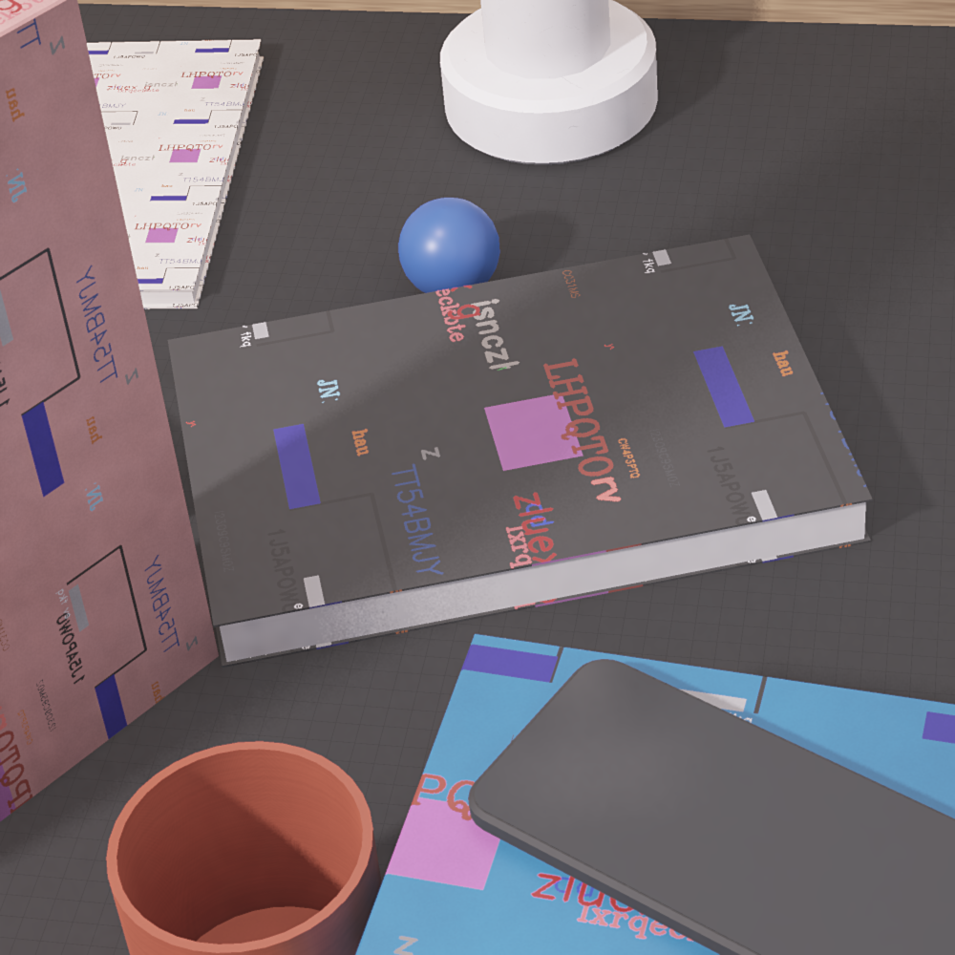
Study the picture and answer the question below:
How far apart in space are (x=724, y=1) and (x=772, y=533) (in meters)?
0.371

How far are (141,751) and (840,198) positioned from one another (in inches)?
16.18

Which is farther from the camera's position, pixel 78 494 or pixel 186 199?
pixel 186 199

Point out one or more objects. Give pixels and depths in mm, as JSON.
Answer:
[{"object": "book", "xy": [505, 449], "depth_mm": 948}]

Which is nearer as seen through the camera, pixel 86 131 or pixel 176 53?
pixel 86 131

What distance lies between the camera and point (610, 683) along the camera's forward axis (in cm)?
75.5

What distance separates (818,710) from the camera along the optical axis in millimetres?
752

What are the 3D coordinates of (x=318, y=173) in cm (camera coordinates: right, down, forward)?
(-7.3, -13.9, 112.9)

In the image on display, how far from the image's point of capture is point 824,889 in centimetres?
69.2

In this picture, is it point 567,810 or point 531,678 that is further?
point 531,678

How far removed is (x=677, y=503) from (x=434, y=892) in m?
0.249

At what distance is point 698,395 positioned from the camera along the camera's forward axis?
0.962 meters

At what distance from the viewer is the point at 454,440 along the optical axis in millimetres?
954

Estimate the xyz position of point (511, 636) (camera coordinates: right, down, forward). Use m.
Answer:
(0.012, 0.058, 0.906)

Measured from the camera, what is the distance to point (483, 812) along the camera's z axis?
722mm

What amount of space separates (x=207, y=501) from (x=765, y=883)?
323 millimetres

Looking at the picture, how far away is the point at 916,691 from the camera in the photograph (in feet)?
2.858

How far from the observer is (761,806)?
716 mm
